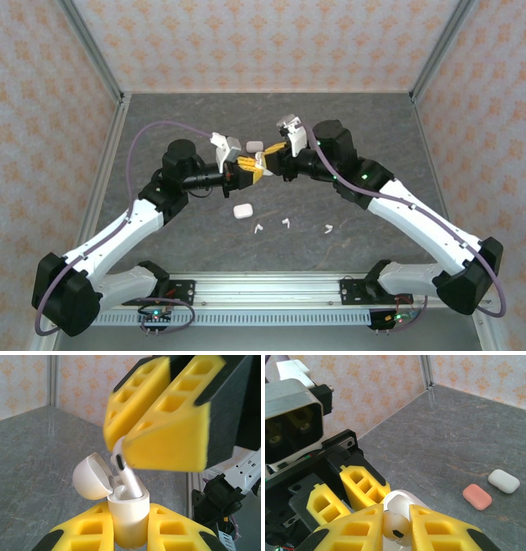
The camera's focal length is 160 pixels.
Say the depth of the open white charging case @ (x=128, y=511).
Its depth is about 7.1cm.
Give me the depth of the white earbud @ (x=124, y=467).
The depth is 7.6cm.
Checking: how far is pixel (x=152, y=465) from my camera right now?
7.5cm from the camera.
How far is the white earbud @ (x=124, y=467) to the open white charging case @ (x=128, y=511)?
They're about 2.0cm apart.
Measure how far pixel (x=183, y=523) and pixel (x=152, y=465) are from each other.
Roughly 2.8cm.
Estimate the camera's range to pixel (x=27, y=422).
Estimated at 60.4cm.
